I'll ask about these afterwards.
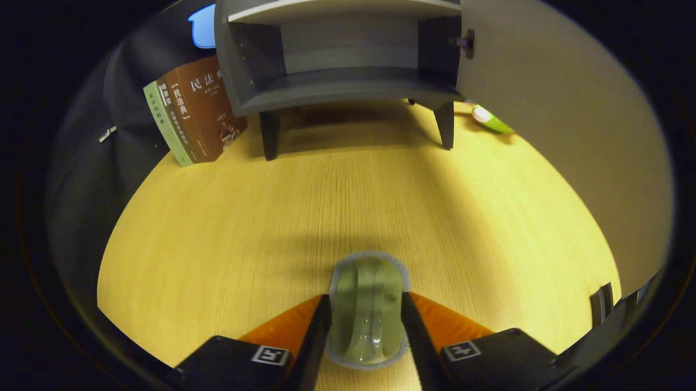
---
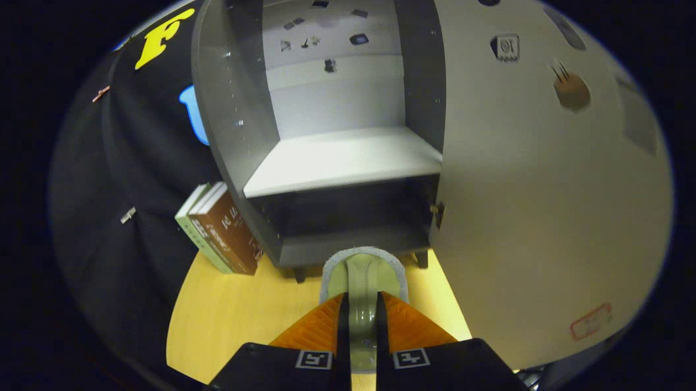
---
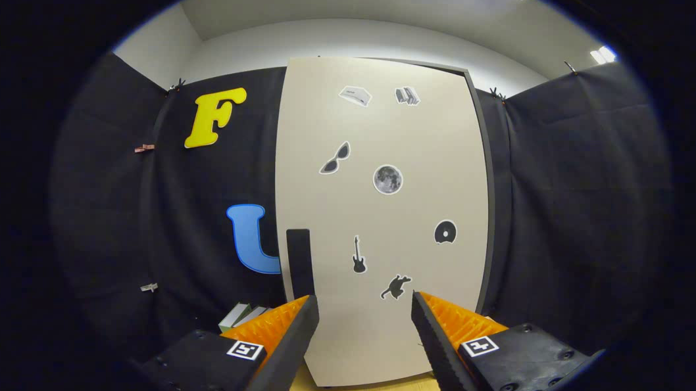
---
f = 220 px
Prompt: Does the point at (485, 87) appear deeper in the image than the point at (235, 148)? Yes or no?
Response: yes

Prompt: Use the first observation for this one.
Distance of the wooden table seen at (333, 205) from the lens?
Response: The wooden table seen at (333, 205) is at a depth of 271 millimeters.

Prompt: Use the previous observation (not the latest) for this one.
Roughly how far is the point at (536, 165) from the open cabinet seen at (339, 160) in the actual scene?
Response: Measured point to point, the point at (536, 165) and the open cabinet seen at (339, 160) are 319 millimeters apart.

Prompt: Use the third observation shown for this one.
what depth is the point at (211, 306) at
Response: The z-distance from the camera to the point at (211, 306) is 622 millimeters.

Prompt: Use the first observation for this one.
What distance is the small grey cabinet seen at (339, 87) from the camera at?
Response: The camera is separated from the small grey cabinet seen at (339, 87) by 297 millimeters.

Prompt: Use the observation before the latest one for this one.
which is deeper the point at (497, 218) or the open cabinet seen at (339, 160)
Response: Of the point at (497, 218) and the open cabinet seen at (339, 160), the one sitting further away is the open cabinet seen at (339, 160).

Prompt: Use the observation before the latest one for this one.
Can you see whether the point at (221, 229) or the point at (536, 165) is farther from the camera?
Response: Of the point at (221, 229) and the point at (536, 165), the one farther from the camera is the point at (221, 229).

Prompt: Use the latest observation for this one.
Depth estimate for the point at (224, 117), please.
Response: The range from the camera to the point at (224, 117) is 699 millimeters.

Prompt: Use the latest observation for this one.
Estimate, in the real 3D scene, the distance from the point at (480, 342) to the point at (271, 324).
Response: The point at (480, 342) and the point at (271, 324) sit about 106 millimeters from each other.

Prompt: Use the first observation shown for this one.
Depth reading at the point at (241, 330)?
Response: The point at (241, 330) lies at roughly 155 millimeters from the camera.

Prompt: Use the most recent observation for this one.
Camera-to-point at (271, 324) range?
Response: The image puts the point at (271, 324) at a depth of 94 millimeters.

